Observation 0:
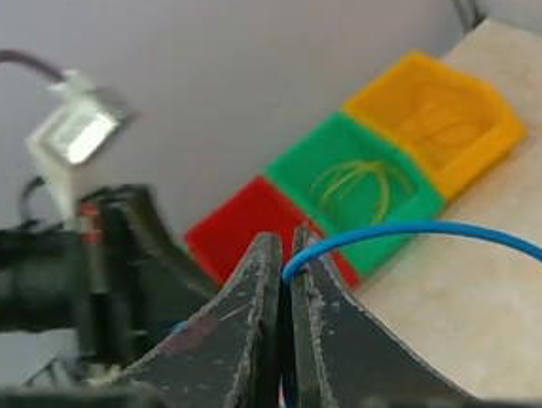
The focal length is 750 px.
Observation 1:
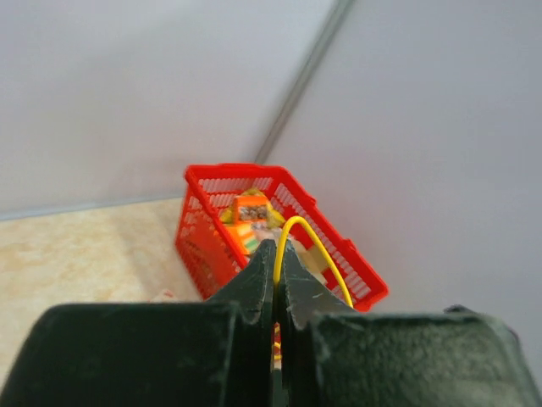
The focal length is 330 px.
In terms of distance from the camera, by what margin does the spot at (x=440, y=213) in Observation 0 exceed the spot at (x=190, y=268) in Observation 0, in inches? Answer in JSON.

{"result_in": 14.6}

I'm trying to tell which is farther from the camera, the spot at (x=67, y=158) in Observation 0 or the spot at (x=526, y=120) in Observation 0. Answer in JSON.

{"result": "spot at (x=526, y=120) in Observation 0"}

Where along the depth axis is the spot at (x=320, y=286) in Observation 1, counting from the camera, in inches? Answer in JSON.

{"result_in": 3.5}

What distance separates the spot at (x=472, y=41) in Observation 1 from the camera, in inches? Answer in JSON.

{"result_in": 27.3}

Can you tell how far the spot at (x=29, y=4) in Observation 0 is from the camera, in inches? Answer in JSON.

{"result_in": 30.1}

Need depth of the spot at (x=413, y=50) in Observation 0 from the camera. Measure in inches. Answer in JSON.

{"result_in": 40.7}

